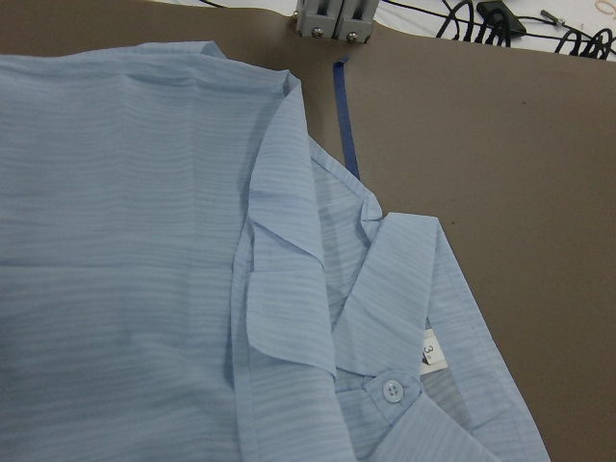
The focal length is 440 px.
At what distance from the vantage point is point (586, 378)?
0.972ft

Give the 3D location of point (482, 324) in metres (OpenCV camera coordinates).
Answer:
(0.117, 0.064, 0.299)

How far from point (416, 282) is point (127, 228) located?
0.632 ft

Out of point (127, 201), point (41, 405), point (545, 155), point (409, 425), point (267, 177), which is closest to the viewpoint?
point (41, 405)

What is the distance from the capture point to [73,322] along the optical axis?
0.813 feet

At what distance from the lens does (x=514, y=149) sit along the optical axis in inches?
15.45

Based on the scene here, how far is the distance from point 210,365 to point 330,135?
0.654 feet

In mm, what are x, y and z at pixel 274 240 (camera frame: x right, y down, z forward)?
(-23, 7, 295)

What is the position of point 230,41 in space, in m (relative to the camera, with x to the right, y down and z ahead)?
(-0.068, -0.163, 0.386)

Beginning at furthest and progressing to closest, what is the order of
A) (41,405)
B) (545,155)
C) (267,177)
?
(545,155), (267,177), (41,405)

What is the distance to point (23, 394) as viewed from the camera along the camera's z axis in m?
0.226

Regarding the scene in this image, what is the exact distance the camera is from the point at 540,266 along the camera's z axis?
0.335 metres

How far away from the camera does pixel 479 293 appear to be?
0.313m

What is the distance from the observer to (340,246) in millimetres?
309

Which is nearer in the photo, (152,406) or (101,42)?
(152,406)

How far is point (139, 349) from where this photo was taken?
0.247 m

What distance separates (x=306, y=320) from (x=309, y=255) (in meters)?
0.043

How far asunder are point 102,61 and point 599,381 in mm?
411

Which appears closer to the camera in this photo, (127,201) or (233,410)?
(233,410)

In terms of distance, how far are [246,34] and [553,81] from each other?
12.29 inches

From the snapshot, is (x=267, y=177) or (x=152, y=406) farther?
(x=267, y=177)

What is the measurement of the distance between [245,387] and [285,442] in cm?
3.5

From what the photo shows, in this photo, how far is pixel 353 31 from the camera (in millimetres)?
400
